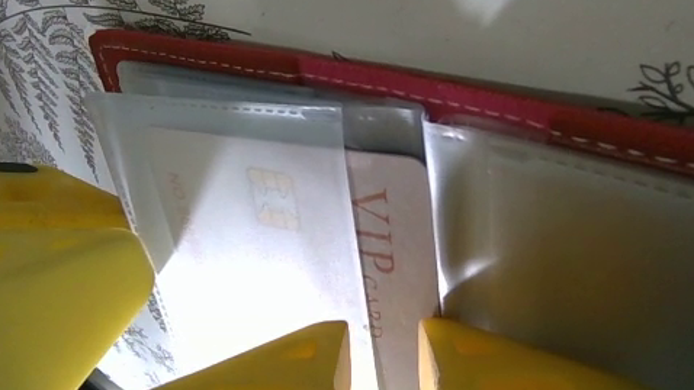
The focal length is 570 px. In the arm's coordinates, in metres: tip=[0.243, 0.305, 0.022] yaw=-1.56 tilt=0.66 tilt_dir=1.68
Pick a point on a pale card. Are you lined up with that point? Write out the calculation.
Pale card: pixel (391, 250)
Where the gripper would land, going straight down: (400, 331)
Gap right in the image ≈ -0.001 m
Gap up in the image ≈ 0.017 m
Image right, in the arm's axes = (cos(yaw), sin(yaw)) = (cos(-1.56), sin(-1.56)) = (0.011, -1.000)
Image up, in the arm's axes = (-sin(yaw), cos(yaw)) = (1.000, 0.011)
Move = gap right * image right + gap up * image up = -0.001 * (0.011, -1.000) + 0.017 * (1.000, 0.011) = (0.017, 0.001) m
New position = tip + move = (0.243, 0.305) + (0.017, 0.001) = (0.260, 0.306) m
Distance to move = sqrt(0.017^2 + 0.001^2) = 0.017 m
Lined up (within 0.02 m)? 0.017 < 0.02, so yes
